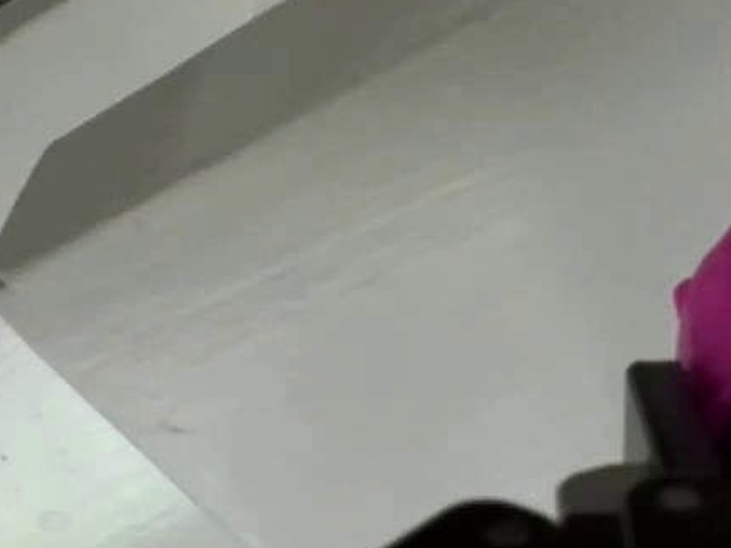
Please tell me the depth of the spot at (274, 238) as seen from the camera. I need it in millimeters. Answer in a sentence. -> From where the picture was taken, the spot at (274, 238) is about 241 millimeters away.
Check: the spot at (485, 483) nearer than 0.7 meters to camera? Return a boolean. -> true
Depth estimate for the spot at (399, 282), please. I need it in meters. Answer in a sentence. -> The camera is separated from the spot at (399, 282) by 0.246 meters.
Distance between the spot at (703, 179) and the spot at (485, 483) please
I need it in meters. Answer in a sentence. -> The distance from the spot at (703, 179) to the spot at (485, 483) is 0.090 meters.
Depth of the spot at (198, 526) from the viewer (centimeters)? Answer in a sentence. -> Measured from the camera, the spot at (198, 526) is 58.6 centimeters away.
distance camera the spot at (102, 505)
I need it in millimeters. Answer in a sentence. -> The camera is separated from the spot at (102, 505) by 578 millimeters.
